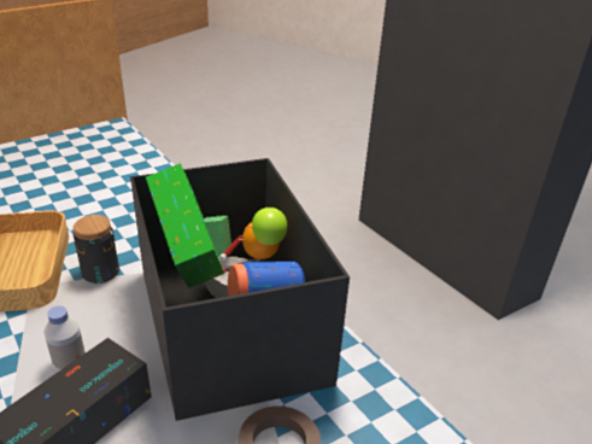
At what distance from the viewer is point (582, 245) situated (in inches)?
103.03

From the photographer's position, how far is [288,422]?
854 mm

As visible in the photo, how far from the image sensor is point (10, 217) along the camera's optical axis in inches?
48.72

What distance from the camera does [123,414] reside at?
2.783 feet

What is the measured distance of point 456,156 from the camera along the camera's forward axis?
7.009 ft

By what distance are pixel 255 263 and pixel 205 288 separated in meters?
0.29

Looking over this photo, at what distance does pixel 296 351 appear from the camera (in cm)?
86.4

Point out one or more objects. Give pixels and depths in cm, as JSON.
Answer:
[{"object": "bottle", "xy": [63, 338], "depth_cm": 88.1}, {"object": "bin", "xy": [5, 263], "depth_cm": 116.1}, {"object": "box", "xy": [69, 413], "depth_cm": 76.6}]

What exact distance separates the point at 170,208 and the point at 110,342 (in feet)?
0.75

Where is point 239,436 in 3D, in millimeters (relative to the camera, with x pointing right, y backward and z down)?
(-80, -816, 304)

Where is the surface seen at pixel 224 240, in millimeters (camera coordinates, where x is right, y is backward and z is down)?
(-125, -1028, 33)

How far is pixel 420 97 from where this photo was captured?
86.74 inches

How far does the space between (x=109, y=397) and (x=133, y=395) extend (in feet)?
0.17

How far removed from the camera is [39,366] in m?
0.94
